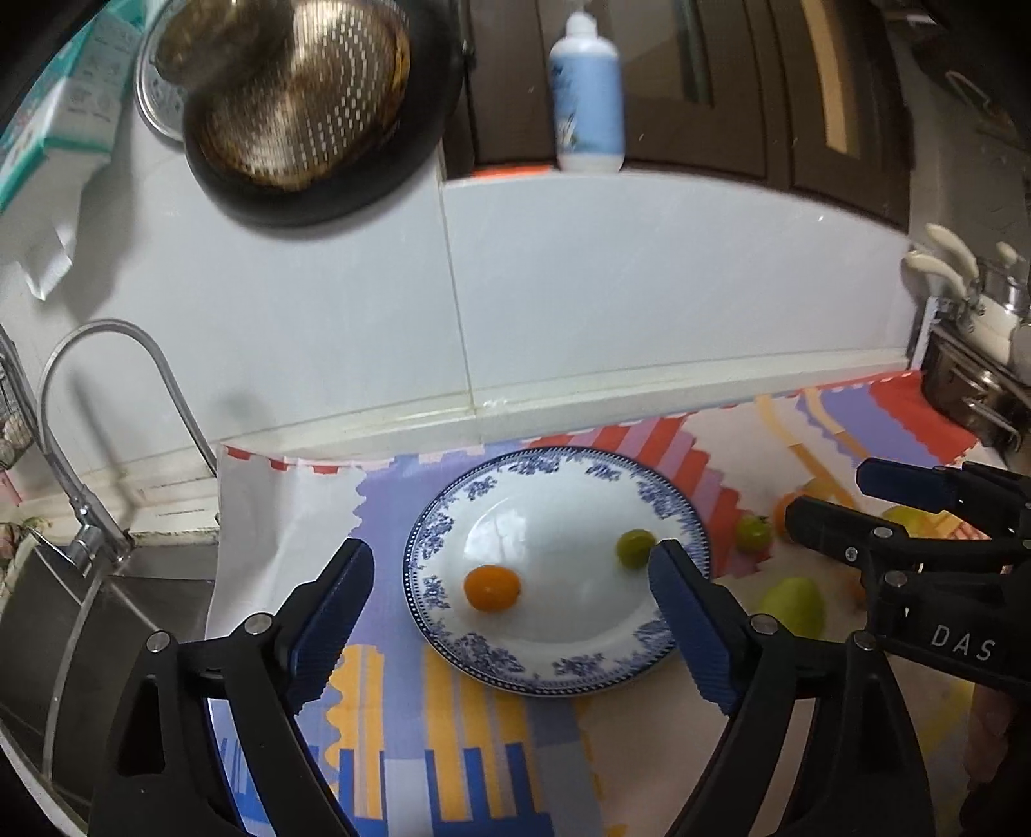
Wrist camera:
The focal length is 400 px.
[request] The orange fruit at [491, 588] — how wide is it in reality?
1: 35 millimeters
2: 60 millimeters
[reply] 1: 35 millimeters
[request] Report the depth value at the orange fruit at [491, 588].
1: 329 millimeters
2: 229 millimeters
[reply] 2: 229 millimeters
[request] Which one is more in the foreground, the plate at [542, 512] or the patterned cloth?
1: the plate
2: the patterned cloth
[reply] 2: the patterned cloth
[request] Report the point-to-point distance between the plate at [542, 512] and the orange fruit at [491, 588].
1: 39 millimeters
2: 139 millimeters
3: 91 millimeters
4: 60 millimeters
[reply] 3: 91 millimeters
